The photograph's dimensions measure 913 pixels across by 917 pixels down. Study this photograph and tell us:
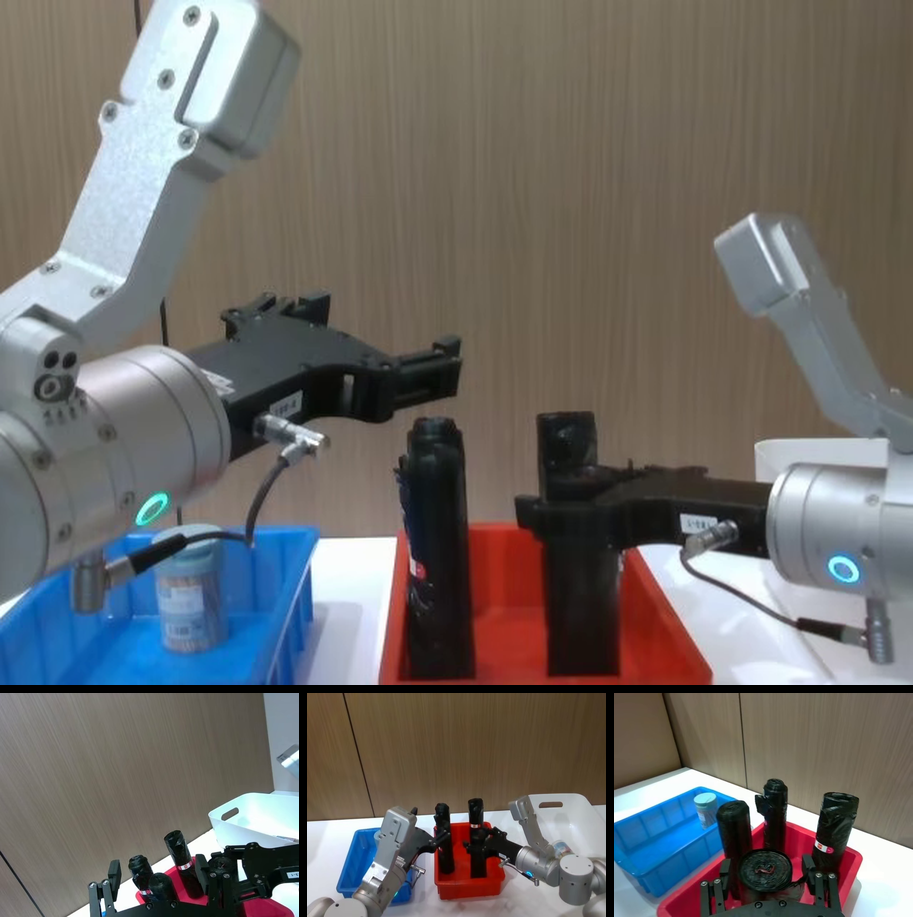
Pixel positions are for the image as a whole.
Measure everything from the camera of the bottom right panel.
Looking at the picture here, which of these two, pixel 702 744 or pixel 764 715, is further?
pixel 702 744

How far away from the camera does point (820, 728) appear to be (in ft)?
1.29

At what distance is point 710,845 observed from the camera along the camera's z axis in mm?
358

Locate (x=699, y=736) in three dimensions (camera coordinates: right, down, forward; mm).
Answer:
(-227, -251, 664)

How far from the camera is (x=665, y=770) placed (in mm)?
772

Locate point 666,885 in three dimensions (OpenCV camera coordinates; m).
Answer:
(-0.160, 0.134, 0.301)

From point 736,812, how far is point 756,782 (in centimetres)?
38.2

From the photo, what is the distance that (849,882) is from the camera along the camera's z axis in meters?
0.24

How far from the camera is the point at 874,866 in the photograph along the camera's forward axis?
347 millimetres

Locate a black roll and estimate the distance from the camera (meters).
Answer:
(764, 873), 0.146 meters

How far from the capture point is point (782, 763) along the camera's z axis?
49.6 centimetres

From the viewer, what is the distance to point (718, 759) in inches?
25.92

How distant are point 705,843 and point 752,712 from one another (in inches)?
14.09

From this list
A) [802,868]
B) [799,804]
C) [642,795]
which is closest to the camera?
[802,868]

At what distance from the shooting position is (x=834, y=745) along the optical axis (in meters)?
0.39

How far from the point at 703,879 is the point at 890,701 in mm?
407

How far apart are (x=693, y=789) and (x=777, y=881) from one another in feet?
1.30

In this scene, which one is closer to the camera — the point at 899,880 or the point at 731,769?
the point at 899,880
